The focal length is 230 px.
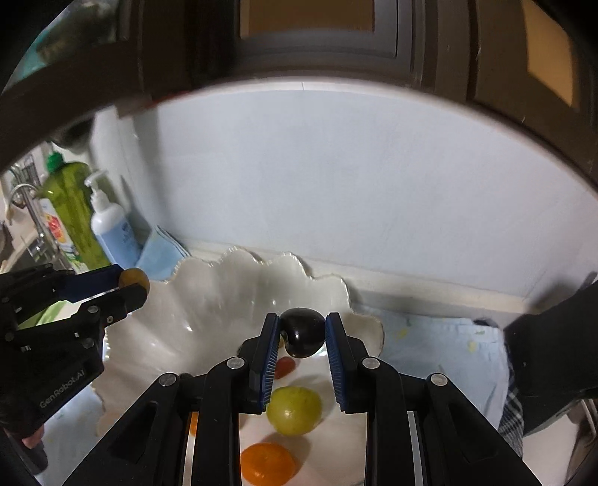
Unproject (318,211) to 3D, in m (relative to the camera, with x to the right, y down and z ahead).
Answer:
(0.016, -0.045, 0.223)

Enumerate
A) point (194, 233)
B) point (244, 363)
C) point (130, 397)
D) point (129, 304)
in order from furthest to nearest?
point (194, 233)
point (130, 397)
point (129, 304)
point (244, 363)

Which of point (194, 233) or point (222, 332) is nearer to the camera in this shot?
point (222, 332)

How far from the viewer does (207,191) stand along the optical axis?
9.34 inches

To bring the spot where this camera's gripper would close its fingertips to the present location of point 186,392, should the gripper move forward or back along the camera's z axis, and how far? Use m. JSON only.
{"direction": "back", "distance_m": 0.064}

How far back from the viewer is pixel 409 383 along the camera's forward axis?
6.9 cm

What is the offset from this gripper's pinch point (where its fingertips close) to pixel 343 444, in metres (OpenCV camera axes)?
(0.032, 0.114, 0.009)

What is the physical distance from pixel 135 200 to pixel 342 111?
0.311m

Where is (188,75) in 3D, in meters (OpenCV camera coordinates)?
(-0.134, -0.213, 0.182)

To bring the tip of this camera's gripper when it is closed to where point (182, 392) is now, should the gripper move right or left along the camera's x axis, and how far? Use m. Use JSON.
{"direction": "left", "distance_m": 0.044}

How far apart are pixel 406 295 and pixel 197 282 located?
0.247 m

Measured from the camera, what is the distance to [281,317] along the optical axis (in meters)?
0.125

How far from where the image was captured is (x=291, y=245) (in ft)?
0.861

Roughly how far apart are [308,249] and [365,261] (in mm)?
65

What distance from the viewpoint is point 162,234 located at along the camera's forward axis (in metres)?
0.289

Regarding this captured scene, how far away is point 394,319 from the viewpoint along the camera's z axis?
259 mm

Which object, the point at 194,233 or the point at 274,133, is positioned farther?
the point at 194,233

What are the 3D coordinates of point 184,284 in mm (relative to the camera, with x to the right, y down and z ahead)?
(-138, 32, 246)

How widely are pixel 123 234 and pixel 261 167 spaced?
234mm

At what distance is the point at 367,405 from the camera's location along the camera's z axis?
0.066 m

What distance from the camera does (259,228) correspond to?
25.6 centimetres

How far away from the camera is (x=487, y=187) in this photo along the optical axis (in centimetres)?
15.4

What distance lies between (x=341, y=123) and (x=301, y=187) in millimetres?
72

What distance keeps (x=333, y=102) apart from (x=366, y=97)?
2.6 cm

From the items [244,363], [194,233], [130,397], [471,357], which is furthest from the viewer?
[194,233]

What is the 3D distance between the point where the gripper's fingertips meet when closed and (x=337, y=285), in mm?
105

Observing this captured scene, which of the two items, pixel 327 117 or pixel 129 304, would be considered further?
pixel 327 117
